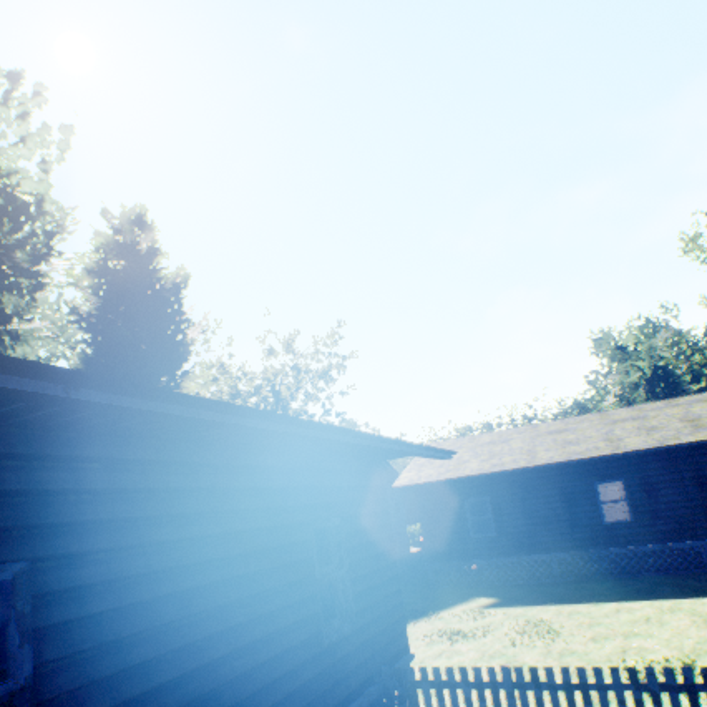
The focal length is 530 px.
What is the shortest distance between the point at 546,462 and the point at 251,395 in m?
36.6

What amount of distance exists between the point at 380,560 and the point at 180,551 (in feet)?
16.1

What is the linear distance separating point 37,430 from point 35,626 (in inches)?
53.5

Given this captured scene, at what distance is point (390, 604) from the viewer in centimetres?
872

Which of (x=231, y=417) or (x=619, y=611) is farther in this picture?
(x=619, y=611)

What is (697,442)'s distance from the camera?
18.2 meters

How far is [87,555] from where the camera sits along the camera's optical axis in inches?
151

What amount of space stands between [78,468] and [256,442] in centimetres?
206

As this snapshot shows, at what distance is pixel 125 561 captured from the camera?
4.14 metres

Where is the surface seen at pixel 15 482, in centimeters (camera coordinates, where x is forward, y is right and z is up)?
(352, -234, -90)

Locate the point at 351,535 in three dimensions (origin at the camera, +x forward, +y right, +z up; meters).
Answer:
(8.01, -0.05, -2.86)

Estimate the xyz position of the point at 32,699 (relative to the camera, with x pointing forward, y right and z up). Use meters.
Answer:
(3.16, -2.10, -2.26)

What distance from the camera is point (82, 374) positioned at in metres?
2.71

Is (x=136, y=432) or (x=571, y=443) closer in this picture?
(x=136, y=432)

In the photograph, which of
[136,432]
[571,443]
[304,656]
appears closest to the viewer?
[136,432]

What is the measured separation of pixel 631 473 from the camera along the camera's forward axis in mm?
19819

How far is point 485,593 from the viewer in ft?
63.9

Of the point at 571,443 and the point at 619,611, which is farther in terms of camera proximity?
the point at 571,443

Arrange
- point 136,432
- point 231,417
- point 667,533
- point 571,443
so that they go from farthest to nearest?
1. point 571,443
2. point 667,533
3. point 136,432
4. point 231,417

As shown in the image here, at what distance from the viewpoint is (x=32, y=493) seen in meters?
3.60

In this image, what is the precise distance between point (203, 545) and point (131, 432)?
4.73 ft

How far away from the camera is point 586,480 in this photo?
20369 mm

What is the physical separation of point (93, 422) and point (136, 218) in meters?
17.4
